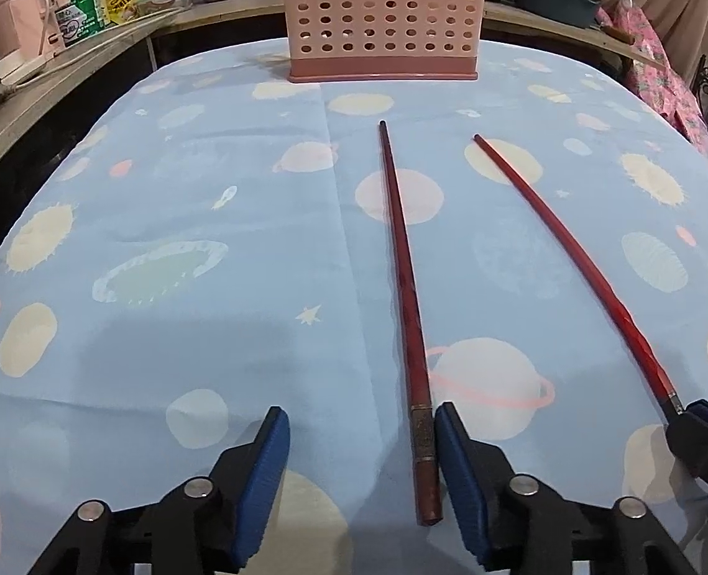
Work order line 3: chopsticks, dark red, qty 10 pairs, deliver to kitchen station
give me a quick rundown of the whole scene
A table covered with a light blue space-print cloth has two dark red chopsticks lying on it, with a pink perforated basket at the far edge. Two gripper fingers with blue pads reach in from the bottom, one right beside a chopstick, and part of another dark device shows at the right edge. Behind the table there's a ledge with some clutter and a pink patterned fabric.
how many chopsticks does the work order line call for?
It calls for 10 pairs.
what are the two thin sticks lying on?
They're lying on a light blue cloth with a planet and star print.
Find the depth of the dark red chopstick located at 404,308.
0.151 m.
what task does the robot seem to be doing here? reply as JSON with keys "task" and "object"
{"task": "picking up or lining up with a stick on the table", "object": "dark red chopstick"}
